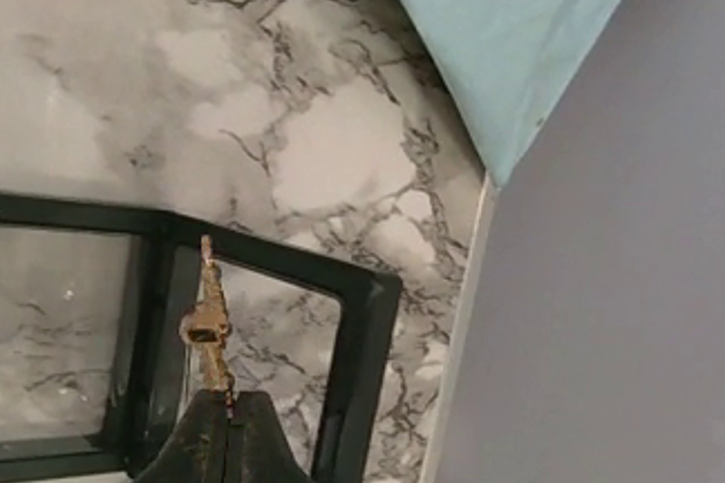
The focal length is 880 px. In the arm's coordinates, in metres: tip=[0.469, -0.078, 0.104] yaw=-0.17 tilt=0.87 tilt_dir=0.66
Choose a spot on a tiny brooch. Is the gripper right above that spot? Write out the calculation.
Tiny brooch: at (204, 314)
Where the gripper would land: (25, 306)
Offset right in the image ≈ 0.005 m
Offset up in the image ≈ 0.013 m
Image right, in the arm's axes = (cos(yaw), sin(yaw)) = (cos(-0.17), sin(-0.17)) = (0.986, -0.169)
Image up, in the arm's axes = (-sin(yaw), cos(yaw)) = (0.169, 0.986)
Move = offset right × image right + offset up × image up = 0.005 × (0.986, -0.169) + 0.013 × (0.169, 0.986) = (0.007, 0.012) m
New position = tip + move = (0.469, -0.078) + (0.007, 0.012) = (0.476, -0.066) m
Distance to move = √(0.007² + 0.012²) = 0.014 m
Lined up (within 0.02 m)? 0.014 < 0.02, so yes
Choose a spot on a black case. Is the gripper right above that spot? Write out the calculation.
Black case: at (19, 345)
Where the gripper would land: (25, 306)
Offset right in the image ≈ -0.001 m
Offset up in the image ≈ -0.009 m
Image right, in the arm's axes = (cos(yaw), sin(yaw)) = (cos(-0.17), sin(-0.17)) = (0.986, -0.169)
Image up, in the arm's axes = (-sin(yaw), cos(yaw)) = (0.169, 0.986)
Move = offset right × image right + offset up × image up = -0.001 × (0.986, -0.169) + (-0.009) × (0.169, 0.986) = (-0.003, -0.009) m
New position = tip + move = (0.469, -0.078) + (-0.003, -0.009) = (0.466, -0.087) m
Distance to move = √((-0.003)² + (-0.009)²) = 0.009 m
Lined up (within 0.02 m)? 0.009 < 0.02, so yes
